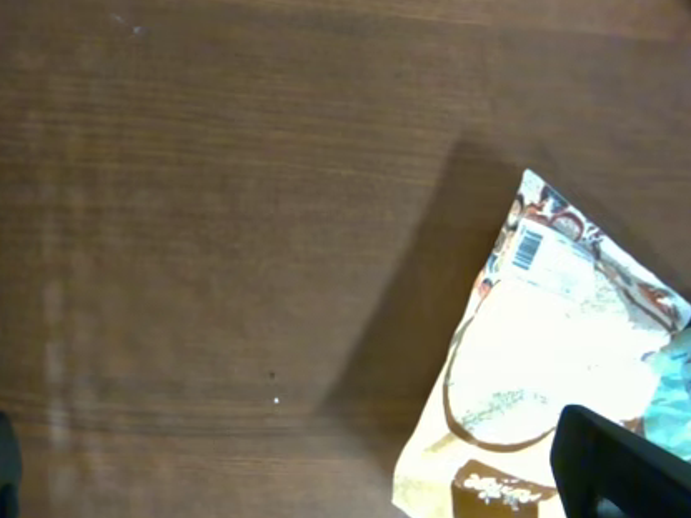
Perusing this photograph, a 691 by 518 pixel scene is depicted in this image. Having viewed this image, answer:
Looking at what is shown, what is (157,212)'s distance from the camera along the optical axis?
0.321 metres

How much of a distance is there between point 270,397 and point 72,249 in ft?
0.499

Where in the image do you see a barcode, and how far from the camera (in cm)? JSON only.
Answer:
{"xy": [525, 247], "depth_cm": 33.4}

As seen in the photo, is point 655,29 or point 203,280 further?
point 655,29

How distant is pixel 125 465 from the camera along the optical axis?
0.323m

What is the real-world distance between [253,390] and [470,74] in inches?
9.61

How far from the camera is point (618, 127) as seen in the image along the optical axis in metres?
0.374

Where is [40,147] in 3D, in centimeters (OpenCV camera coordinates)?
(-18.3, -6.7, 30.6)

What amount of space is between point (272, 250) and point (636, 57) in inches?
10.78

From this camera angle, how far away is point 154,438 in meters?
0.325

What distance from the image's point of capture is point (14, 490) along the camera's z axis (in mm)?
89

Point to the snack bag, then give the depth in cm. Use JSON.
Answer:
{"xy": [555, 362], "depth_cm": 33.8}

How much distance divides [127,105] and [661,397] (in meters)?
0.376

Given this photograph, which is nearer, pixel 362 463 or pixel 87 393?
pixel 87 393

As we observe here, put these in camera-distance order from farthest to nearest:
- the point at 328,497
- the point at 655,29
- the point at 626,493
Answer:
the point at 655,29, the point at 328,497, the point at 626,493

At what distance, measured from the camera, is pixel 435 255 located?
355mm

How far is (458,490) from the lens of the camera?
0.330 m

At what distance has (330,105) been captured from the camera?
338mm

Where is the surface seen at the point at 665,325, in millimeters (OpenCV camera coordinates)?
(188, 39, 340)
